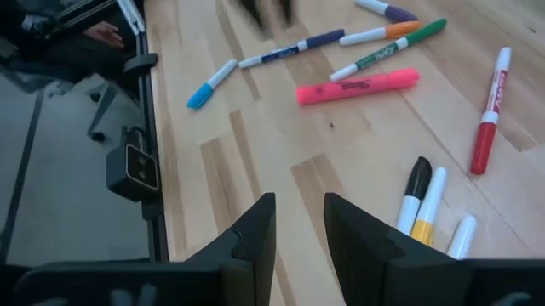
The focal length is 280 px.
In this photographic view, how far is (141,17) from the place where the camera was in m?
0.509

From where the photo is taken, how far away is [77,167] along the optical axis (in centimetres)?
154.5

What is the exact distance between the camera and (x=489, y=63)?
10.47 inches

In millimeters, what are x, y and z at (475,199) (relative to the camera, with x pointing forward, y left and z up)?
(215, -159, -36)

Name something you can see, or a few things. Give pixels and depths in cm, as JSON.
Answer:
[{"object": "pink highlighter", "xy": [358, 87], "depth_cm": 28.0}, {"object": "red marker", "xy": [489, 115], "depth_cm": 23.2}, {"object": "yellow marker", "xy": [430, 204], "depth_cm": 21.3}]

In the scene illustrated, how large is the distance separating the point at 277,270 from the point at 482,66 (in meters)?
0.274

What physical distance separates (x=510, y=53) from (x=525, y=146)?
10.2 centimetres

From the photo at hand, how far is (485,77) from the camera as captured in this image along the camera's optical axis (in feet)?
0.853

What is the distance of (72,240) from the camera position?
1.316 metres

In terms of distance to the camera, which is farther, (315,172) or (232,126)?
(232,126)

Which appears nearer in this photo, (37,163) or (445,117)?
(445,117)

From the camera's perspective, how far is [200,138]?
328 mm

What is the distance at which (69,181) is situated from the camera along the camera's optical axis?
4.966 feet

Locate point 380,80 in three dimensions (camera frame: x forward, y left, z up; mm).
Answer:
(275, -107, 74)

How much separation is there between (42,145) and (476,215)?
2243 mm

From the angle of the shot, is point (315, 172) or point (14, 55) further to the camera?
point (14, 55)

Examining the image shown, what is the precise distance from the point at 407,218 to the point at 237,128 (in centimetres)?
19.6

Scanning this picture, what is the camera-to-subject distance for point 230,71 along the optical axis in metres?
0.365
